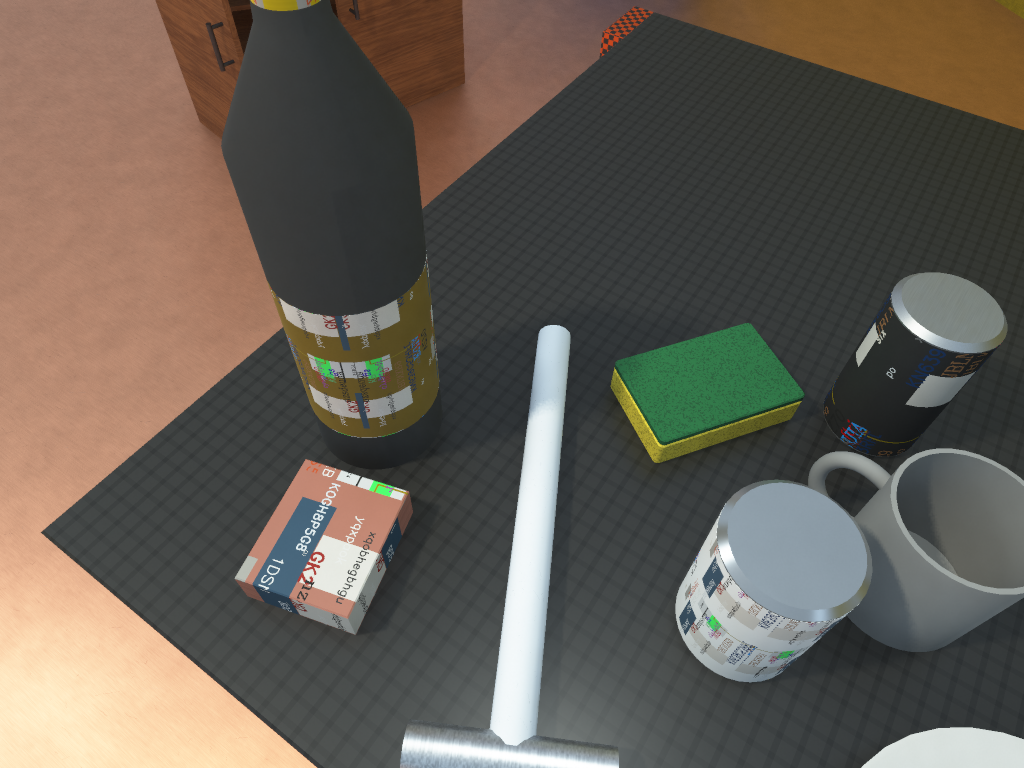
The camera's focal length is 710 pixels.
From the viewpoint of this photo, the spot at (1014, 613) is 438 mm away.
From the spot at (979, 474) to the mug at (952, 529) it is 54 mm.
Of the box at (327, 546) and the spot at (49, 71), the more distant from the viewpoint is the spot at (49, 71).
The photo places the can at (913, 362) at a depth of 428 mm.
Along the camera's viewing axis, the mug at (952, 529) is 441 mm out.
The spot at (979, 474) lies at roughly 404 mm from the camera.
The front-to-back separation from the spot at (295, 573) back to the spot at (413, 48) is 1505 mm.
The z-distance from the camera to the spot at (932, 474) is 417 mm.
